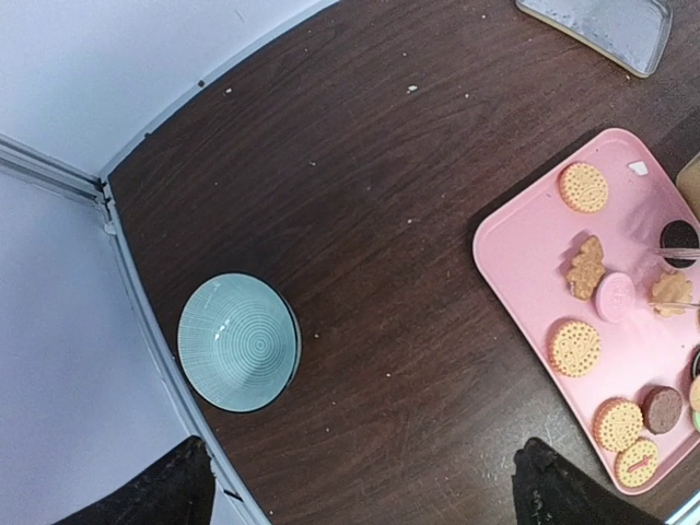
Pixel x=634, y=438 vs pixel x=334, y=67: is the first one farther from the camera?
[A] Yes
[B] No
B
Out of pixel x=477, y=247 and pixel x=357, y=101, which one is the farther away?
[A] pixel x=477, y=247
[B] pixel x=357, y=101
B
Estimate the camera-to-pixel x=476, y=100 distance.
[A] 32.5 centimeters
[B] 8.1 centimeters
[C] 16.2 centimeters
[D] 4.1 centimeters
A
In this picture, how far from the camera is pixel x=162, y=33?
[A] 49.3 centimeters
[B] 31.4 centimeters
B
